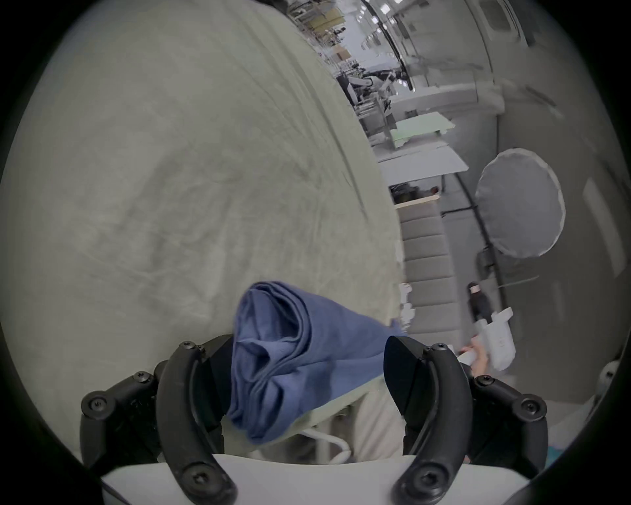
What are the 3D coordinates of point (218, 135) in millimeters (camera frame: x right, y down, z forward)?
(-64, -77, 96)

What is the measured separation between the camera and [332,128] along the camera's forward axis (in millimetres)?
319

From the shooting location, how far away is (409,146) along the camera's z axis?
10.542 feet

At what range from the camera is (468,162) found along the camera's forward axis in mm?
5511

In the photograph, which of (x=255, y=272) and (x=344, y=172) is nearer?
(x=255, y=272)

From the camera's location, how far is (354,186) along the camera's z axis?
0.363m

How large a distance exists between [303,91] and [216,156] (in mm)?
255

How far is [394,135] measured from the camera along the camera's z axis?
10.593 ft

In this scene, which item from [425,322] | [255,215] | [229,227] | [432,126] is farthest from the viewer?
[432,126]

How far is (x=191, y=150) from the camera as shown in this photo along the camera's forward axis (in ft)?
0.259

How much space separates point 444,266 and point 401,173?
2.429 metres

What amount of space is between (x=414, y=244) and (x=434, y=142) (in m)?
3.298

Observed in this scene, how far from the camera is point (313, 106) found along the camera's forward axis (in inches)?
10.00

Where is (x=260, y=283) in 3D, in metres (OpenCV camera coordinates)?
(-0.035, 0.019, 0.115)

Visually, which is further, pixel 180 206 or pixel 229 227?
pixel 229 227

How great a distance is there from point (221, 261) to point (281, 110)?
180mm

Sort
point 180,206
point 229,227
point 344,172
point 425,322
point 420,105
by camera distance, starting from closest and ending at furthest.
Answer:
point 180,206 < point 229,227 < point 344,172 < point 425,322 < point 420,105

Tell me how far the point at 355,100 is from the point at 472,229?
7.033 meters

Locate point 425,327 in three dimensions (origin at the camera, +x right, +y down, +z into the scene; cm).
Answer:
(65.0, 43.7, 92.9)

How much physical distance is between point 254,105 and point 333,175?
0.163 meters

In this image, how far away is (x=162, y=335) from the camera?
0.056 metres

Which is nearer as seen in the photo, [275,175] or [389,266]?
[275,175]

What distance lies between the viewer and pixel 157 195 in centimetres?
6.3
